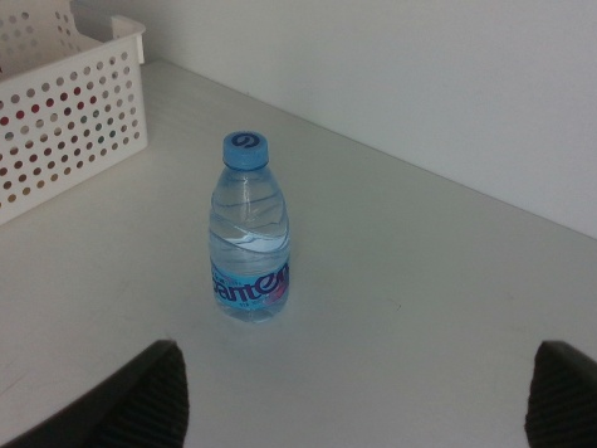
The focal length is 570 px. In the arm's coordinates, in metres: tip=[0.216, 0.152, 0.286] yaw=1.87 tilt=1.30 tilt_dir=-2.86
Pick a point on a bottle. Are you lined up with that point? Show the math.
Bottle: pixel (250, 233)
Spot straight below the gripper: below the picture
Offset right in the picture ≈ -0.057 m
Offset up in the picture ≈ 0.254 m
Picture right, in the arm's axes = (cos(yaw), sin(yaw)) = (cos(1.87), sin(1.87)) = (-0.295, 0.956)
Picture up, in the arm's axes = (-sin(yaw), cos(yaw)) = (-0.956, -0.295)
Move = offset right × picture right + offset up × picture up = -0.057 × (-0.295, 0.956) + 0.254 × (-0.956, -0.295) = (-0.226, -0.129) m
New position = tip + move = (0.216, 0.152) + (-0.226, -0.129) = (-0.010, 0.023) m
Distance to move = √((-0.226)² + (-0.129)²) = 0.260 m
Lined up (within 0.02 m)? 0.260 ≥ 0.02, so no
